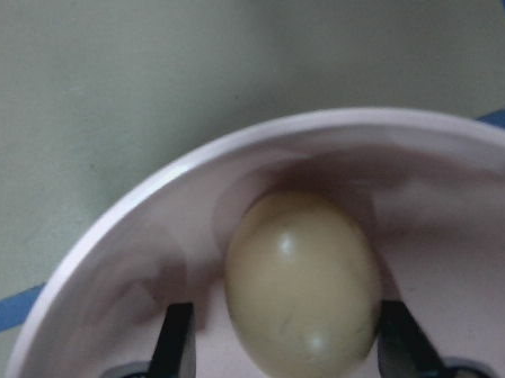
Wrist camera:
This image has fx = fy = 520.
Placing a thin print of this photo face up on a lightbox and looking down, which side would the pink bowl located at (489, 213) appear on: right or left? right
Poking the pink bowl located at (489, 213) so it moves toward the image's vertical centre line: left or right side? right
